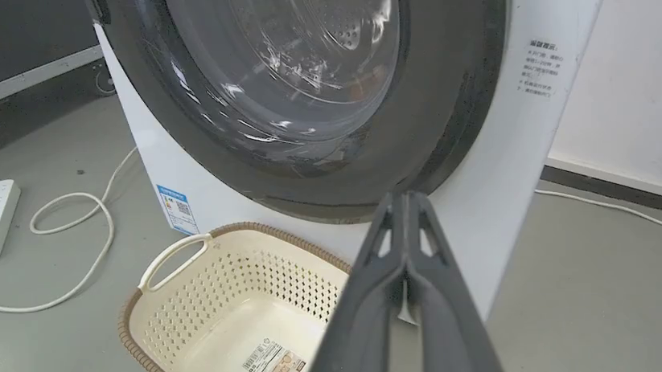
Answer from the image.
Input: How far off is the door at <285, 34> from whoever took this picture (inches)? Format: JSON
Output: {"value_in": 19.1}
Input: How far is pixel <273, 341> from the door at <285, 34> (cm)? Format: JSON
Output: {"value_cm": 45.9}
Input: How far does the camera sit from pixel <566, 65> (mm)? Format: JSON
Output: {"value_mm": 299}
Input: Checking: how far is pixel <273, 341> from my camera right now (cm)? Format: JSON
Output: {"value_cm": 64.6}
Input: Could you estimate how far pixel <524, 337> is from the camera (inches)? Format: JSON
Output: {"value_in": 24.4}
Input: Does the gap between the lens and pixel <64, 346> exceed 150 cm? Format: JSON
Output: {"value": false}
